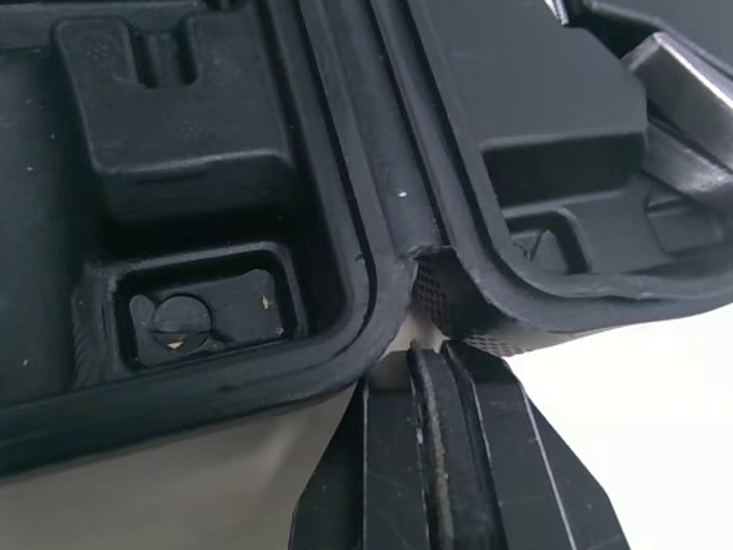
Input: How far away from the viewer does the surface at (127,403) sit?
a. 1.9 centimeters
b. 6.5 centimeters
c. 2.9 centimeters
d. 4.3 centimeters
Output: b. 6.5 centimeters
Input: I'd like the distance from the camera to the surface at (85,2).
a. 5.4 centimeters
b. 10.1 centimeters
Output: b. 10.1 centimeters
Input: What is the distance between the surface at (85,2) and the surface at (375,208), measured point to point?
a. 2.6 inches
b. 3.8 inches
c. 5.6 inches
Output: a. 2.6 inches
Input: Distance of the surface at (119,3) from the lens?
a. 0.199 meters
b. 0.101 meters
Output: b. 0.101 meters
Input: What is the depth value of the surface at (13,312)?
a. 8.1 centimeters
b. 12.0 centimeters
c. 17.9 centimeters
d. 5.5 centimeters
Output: a. 8.1 centimeters
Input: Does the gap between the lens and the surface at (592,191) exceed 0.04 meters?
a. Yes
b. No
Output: a. Yes
